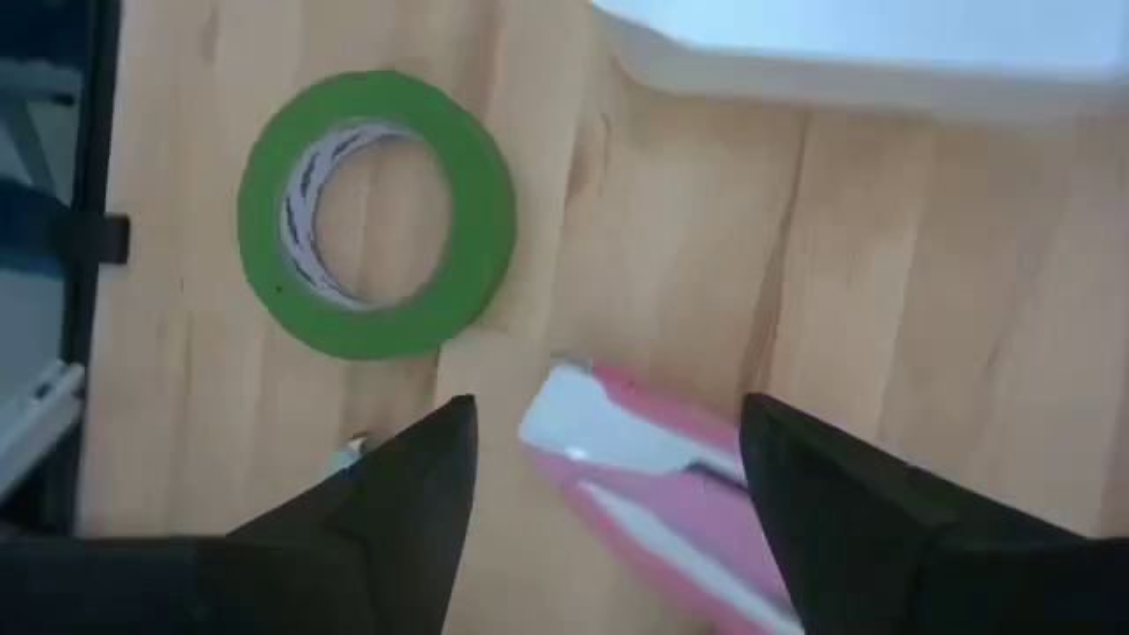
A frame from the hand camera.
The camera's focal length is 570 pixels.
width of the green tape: 120 mm.
